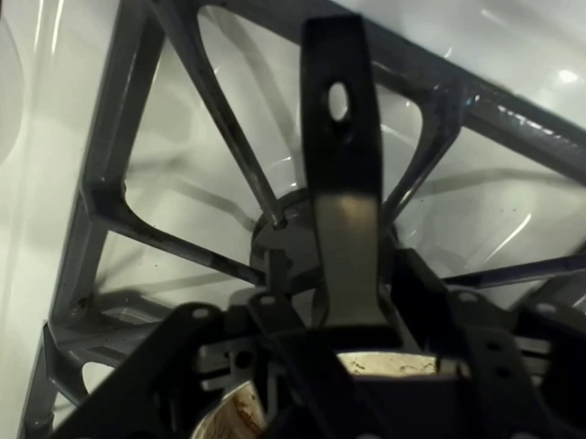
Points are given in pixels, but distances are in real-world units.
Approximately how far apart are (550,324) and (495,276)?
9.6 centimetres

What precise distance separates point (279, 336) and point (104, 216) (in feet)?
0.424

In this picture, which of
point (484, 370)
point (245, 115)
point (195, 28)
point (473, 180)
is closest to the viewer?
point (484, 370)

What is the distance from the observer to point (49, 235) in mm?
233

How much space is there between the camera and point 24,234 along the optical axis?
23.2 cm

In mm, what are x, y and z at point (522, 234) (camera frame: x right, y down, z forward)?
(125, 8, 255)

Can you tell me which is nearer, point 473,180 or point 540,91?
point 540,91

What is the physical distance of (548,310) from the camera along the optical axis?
12.2 centimetres

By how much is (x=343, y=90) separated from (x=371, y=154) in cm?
1.9

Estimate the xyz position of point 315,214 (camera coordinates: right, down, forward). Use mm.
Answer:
(7, -2, 135)

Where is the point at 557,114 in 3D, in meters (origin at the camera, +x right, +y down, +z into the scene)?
(0.108, -0.043, 0.193)

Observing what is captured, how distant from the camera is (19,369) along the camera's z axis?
0.298 meters

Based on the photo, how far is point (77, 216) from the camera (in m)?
0.222

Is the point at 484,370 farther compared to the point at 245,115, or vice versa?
the point at 245,115

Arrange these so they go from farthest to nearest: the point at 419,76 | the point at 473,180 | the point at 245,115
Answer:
the point at 473,180 → the point at 245,115 → the point at 419,76

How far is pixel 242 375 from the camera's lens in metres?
0.119

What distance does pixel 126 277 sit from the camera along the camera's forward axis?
282 mm

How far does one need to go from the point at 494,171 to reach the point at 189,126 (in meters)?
0.157

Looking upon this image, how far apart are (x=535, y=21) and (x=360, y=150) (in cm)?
10.0

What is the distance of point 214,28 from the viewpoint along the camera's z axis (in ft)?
0.632

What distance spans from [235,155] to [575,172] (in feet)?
0.484

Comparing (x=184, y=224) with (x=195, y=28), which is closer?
(x=195, y=28)

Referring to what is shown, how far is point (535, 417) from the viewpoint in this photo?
0.252 ft
